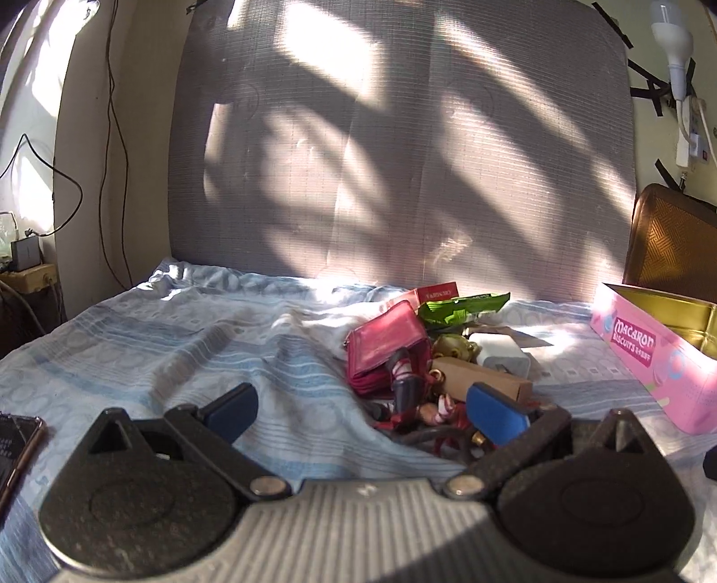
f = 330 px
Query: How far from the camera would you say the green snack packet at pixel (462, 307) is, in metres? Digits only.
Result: 0.308
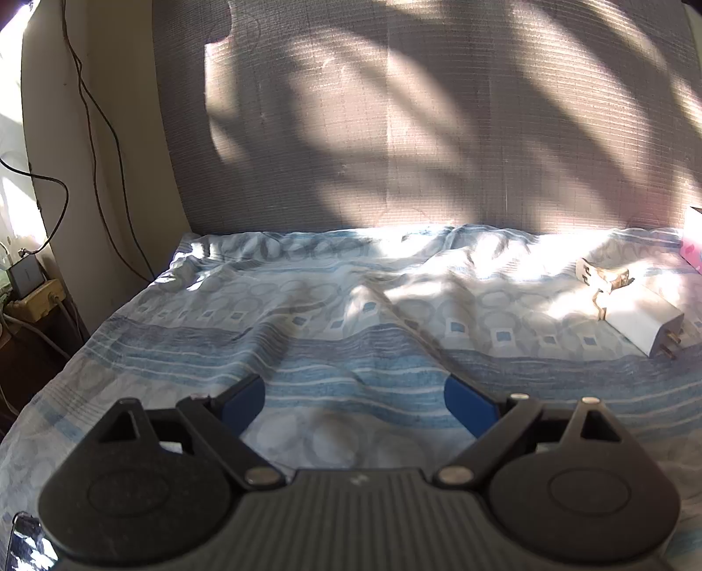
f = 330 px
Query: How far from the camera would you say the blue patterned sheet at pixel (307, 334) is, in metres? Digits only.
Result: 0.252
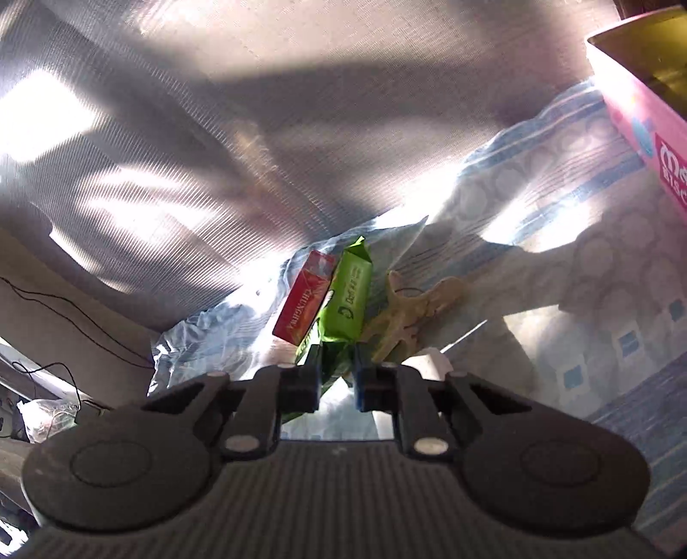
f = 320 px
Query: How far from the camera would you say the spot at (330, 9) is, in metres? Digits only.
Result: 0.177
